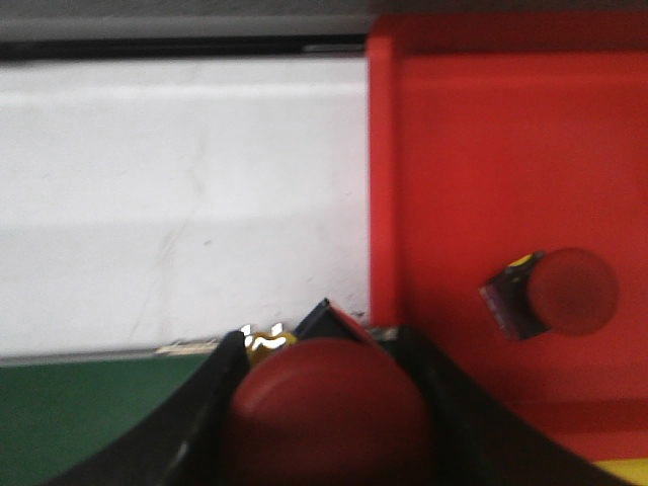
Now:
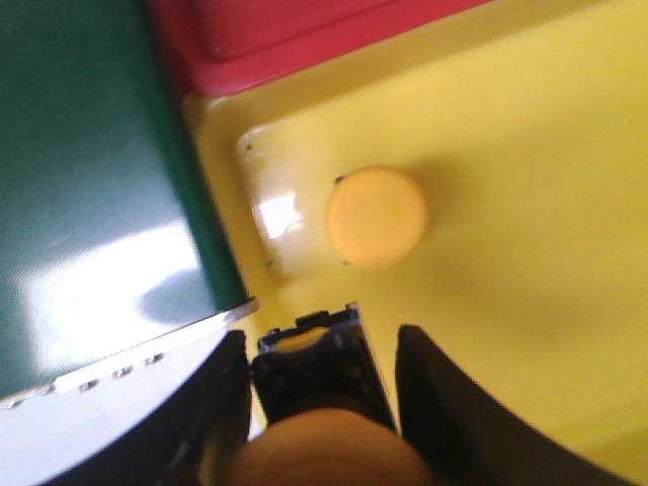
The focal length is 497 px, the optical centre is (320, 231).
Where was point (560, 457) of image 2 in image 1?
on the gripper
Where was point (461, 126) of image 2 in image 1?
out of view
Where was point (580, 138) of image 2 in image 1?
out of view
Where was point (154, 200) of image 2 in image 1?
out of view
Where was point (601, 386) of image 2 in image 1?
out of view
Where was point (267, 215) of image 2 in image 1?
out of view
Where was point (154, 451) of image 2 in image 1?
on the gripper
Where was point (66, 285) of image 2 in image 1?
out of view
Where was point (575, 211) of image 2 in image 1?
out of view
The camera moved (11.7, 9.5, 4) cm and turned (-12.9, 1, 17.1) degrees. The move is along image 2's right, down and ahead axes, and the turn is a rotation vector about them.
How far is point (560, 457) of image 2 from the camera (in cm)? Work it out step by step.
Match in image 1: it moves with the camera, so can't triangulate
Depth by eye ≈ 6.6 cm
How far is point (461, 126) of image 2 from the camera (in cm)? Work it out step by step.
Match in image 1: out of view, so can't triangulate
Depth by eye ≈ 25.6 cm
